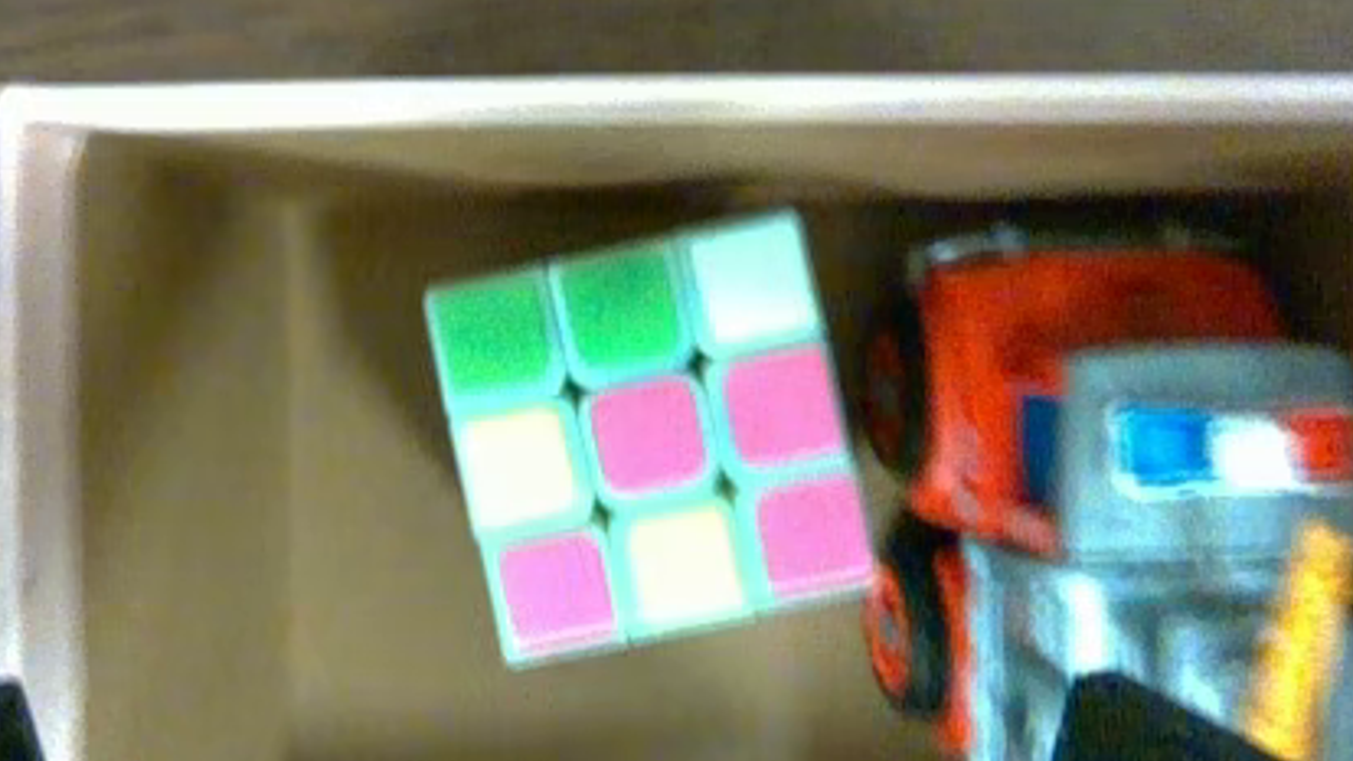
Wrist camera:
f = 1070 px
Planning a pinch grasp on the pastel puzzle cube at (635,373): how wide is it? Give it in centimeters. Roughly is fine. 6 cm
